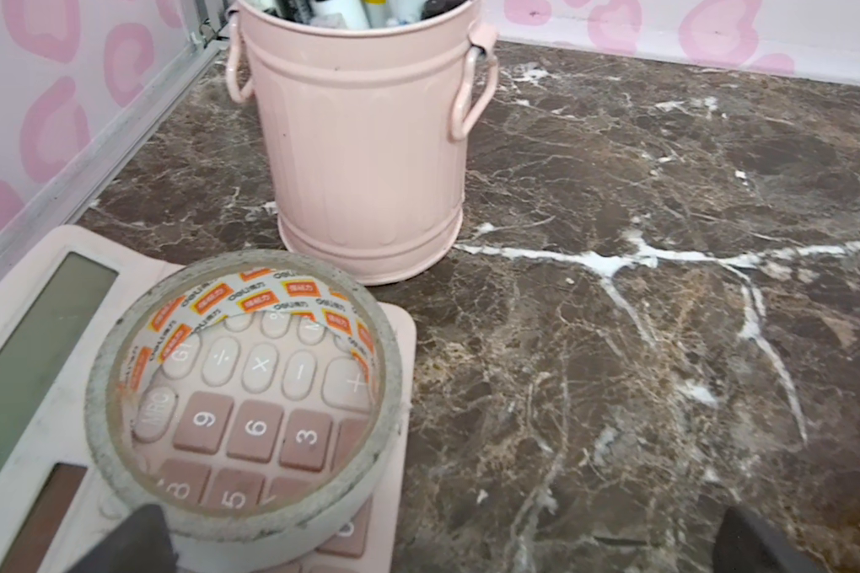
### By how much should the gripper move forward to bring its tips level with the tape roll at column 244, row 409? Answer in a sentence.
The approach-axis offset between the TCP and the tape roll at column 244, row 409 is 3.1 in.

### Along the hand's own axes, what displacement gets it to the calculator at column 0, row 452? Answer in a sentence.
Move the gripper 5.1 in to the left, 1.9 in down and 2.2 in forward.

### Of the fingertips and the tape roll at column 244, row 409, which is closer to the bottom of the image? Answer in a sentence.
The fingertips are closer to the bottom edge than the tape roll at column 244, row 409.

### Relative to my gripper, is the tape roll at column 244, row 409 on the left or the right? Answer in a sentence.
The tape roll at column 244, row 409 is positioned to the gripper's left.

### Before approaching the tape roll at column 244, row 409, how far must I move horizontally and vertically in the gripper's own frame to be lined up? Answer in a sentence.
The gripper should go 2.6 in to the left and 2.1 in down.

